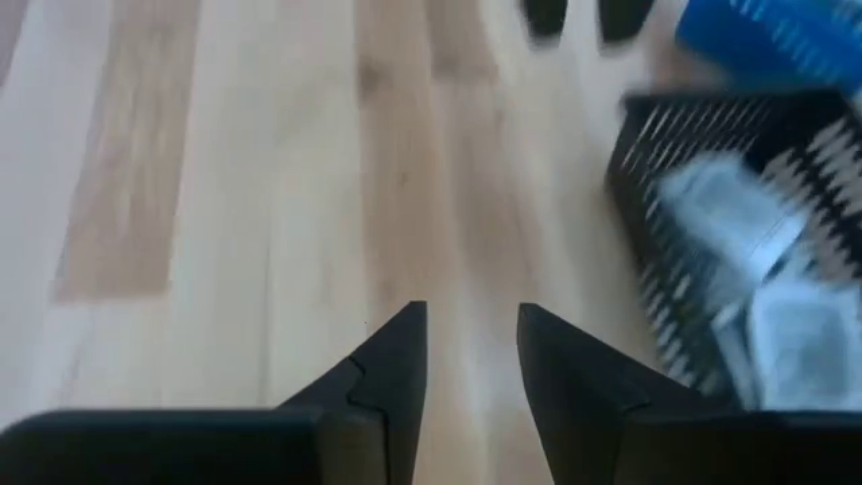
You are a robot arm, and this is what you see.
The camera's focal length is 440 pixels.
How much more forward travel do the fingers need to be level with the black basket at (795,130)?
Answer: 12.4 cm
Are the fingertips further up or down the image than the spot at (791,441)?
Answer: up
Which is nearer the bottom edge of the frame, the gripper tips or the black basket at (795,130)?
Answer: the gripper tips
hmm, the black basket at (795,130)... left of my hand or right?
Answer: right
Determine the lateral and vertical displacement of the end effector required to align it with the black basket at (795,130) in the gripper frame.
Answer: 16.8 cm to the right and 3.3 cm up
